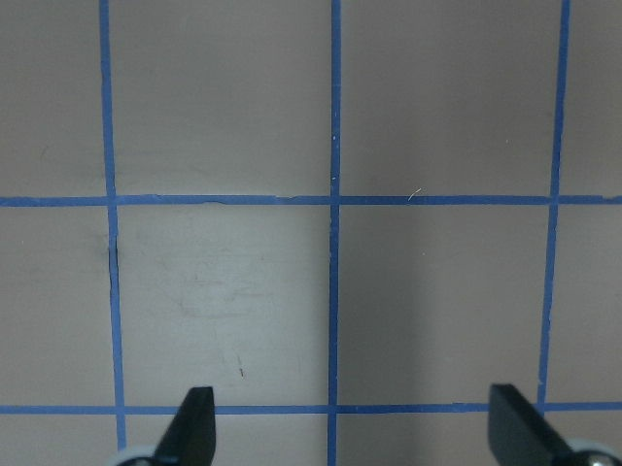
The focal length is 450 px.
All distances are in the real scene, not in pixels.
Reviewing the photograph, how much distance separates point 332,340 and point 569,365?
27.3cm

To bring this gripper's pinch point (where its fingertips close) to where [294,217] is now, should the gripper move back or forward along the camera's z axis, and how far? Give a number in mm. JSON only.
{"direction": "forward", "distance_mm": 330}

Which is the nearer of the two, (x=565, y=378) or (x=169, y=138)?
(x=169, y=138)

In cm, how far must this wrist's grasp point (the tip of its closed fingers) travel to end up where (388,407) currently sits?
38.8

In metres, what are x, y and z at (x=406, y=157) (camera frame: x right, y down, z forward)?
(0.099, -0.081, 0.486)

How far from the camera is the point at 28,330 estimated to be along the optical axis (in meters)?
0.497

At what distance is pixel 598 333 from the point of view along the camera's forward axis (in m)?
0.511

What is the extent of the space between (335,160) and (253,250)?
13.4 cm

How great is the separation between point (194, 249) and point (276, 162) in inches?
5.12

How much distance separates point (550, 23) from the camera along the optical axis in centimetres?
47.5

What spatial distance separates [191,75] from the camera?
473mm

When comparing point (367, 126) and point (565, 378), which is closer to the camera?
point (367, 126)

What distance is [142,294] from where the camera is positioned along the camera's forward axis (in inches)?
19.53

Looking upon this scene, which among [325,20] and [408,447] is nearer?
[325,20]

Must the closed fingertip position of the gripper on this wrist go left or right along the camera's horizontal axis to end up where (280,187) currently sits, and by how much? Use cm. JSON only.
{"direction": "left", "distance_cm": 5.0}

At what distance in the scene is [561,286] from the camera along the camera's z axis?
1.655ft

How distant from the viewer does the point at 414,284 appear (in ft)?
1.642

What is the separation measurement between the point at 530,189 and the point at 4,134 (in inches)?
22.40

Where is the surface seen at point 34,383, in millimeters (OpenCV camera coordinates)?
(-316, 171, 504)

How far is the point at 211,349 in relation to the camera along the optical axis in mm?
504

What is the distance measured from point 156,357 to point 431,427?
1.059 ft

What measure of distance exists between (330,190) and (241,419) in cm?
28.0

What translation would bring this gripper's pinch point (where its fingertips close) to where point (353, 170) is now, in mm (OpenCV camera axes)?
(29, -126, 326)

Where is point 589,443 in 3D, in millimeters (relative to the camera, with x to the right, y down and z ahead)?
(322, 248, 524)

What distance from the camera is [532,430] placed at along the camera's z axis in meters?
0.117
